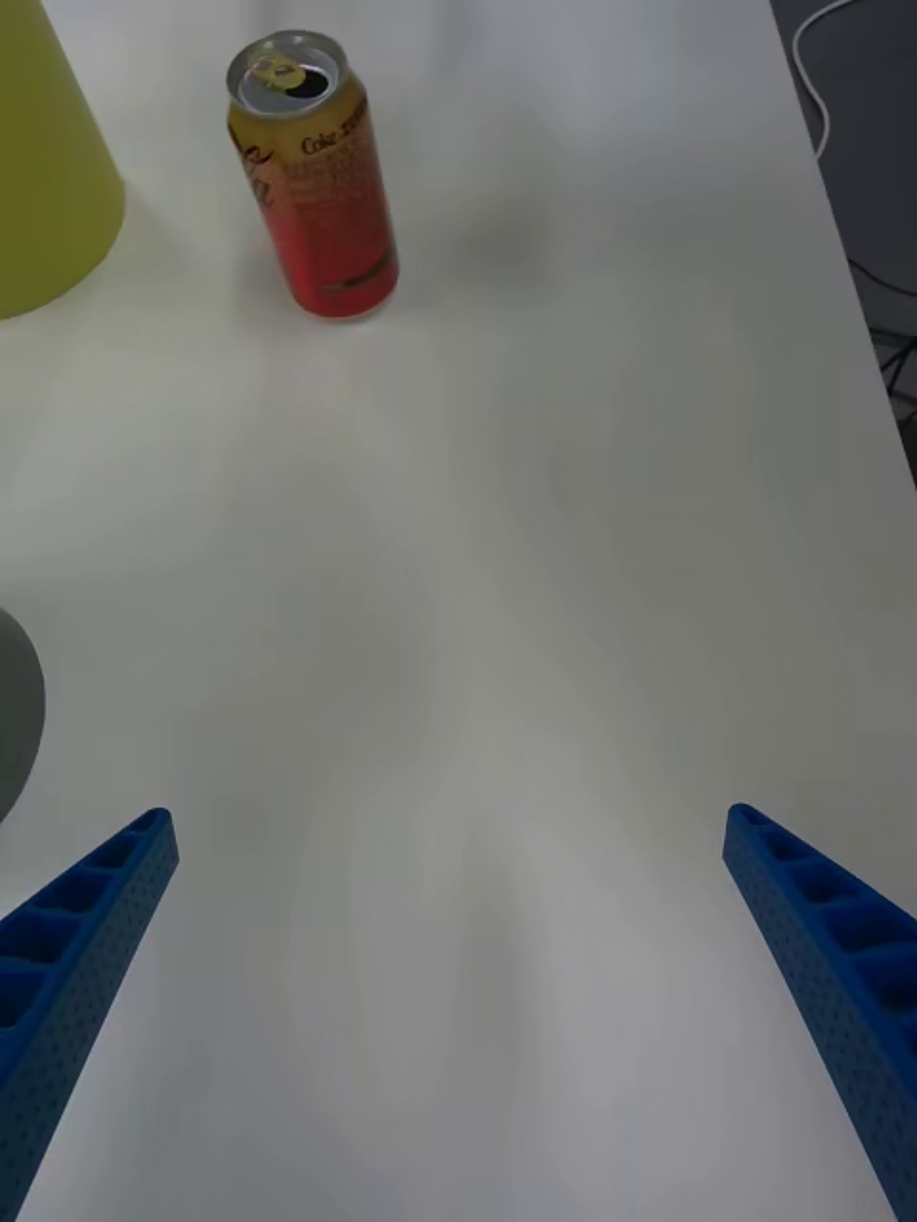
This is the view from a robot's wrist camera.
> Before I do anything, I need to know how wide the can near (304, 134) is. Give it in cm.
roughly 5.8 cm
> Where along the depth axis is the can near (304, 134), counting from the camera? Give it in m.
roughly 0.314 m
